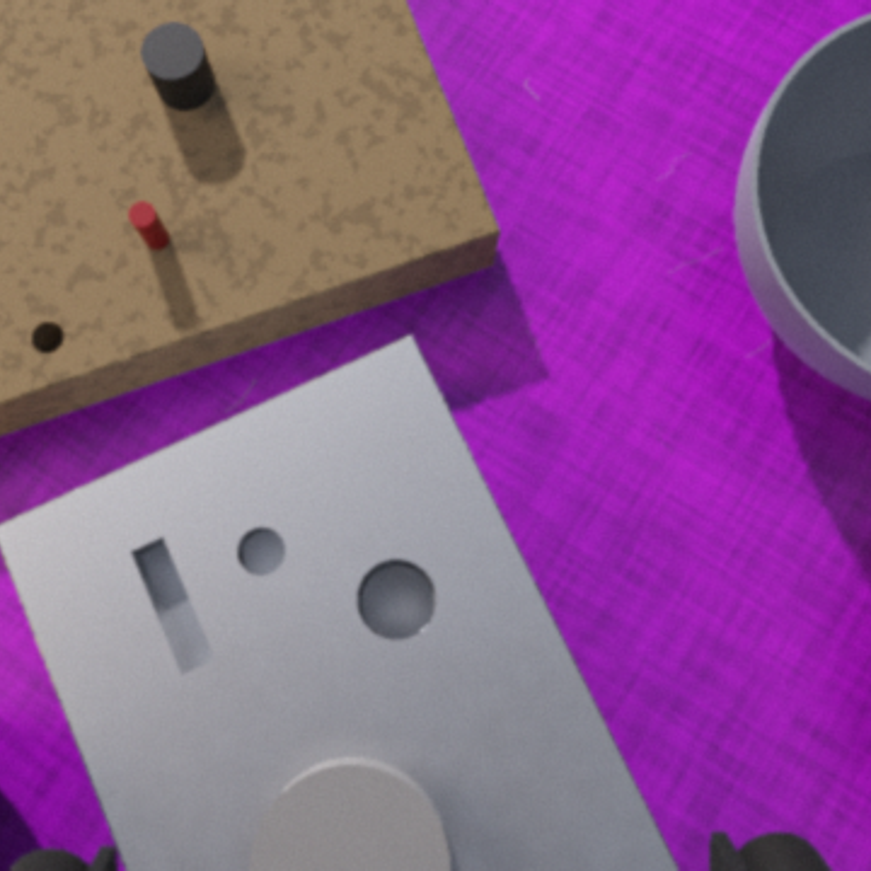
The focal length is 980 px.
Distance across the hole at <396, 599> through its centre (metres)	0.015 m
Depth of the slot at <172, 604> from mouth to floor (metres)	0.008 m
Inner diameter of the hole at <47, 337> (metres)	0.007 m
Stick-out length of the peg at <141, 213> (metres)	0.013 m
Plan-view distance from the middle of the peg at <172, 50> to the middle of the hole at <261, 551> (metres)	0.109 m
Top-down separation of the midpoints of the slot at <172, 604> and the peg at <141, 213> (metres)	0.080 m
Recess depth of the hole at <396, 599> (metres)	0.020 m
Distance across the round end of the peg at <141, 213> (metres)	0.006 m
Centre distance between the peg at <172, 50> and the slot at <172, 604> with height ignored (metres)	0.117 m
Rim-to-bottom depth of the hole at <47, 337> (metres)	0.012 m
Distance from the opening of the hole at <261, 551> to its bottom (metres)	0.007 m
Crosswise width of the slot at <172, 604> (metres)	0.007 m
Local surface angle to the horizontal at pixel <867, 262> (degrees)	0 deg
